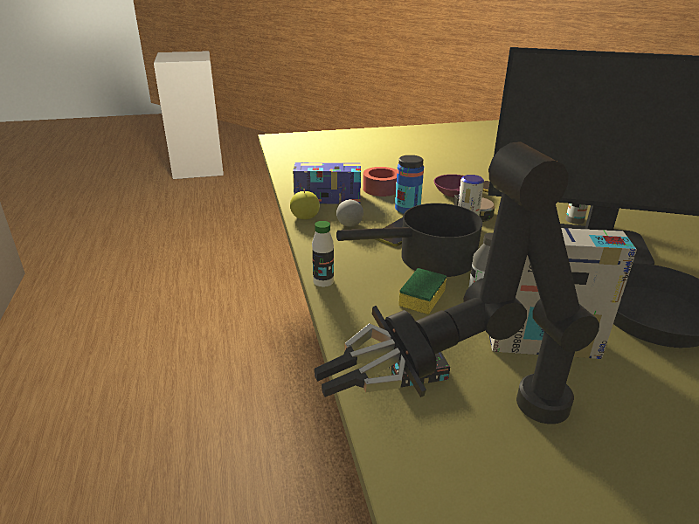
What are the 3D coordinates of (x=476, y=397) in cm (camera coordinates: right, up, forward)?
(19.6, -21.0, 83.2)

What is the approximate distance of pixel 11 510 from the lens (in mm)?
1554

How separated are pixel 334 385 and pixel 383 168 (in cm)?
101.1

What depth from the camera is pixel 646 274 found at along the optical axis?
43.26 inches

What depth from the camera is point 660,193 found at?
3.819 ft

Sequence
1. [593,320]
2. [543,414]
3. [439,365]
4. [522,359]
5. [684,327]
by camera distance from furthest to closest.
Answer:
[684,327]
[522,359]
[439,365]
[543,414]
[593,320]

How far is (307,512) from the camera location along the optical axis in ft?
5.11

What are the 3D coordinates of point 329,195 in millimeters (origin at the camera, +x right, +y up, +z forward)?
(-53, 179, 1438)

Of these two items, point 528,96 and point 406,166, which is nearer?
point 528,96

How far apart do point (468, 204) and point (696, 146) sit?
472 mm

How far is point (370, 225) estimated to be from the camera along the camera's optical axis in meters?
1.34

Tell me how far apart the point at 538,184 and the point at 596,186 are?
716 millimetres

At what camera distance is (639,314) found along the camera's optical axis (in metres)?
1.02

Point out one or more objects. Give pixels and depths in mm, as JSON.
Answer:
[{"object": "box", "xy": [328, 181], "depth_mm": 1418}, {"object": "pot", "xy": [429, 247], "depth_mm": 1106}, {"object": "pan", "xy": [660, 306], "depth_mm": 1040}]

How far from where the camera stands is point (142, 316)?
2.37m

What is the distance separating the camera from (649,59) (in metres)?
1.05

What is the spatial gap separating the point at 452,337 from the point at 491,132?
1.52 m

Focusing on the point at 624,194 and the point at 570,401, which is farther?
the point at 624,194
